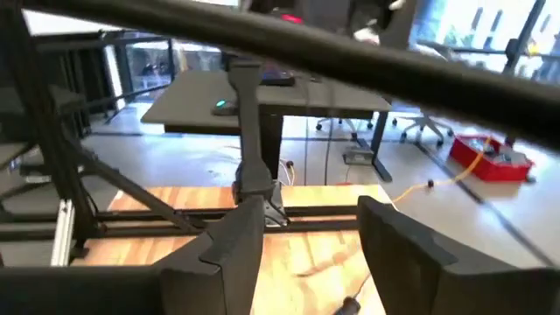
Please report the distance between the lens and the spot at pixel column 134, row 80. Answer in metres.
3.07 m

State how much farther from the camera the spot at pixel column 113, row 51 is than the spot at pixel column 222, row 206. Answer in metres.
2.03 m

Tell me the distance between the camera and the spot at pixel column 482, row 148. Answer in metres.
2.61 m

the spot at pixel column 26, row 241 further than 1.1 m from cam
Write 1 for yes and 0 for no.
0

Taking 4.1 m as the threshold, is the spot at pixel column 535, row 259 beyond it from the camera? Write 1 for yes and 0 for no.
0

